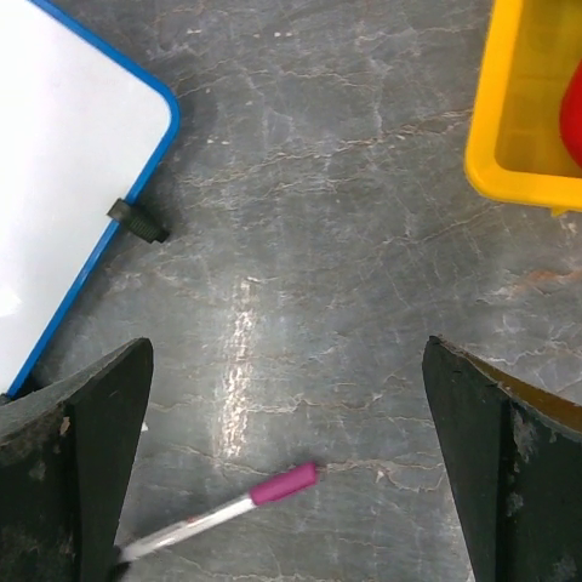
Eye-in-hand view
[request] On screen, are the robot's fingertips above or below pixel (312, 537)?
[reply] above
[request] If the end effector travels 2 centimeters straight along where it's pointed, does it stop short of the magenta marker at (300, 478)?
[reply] no
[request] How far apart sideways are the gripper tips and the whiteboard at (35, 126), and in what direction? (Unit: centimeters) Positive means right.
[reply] -14.0
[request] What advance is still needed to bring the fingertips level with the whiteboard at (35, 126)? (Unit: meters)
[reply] 0.159
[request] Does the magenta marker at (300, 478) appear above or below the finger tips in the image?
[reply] below
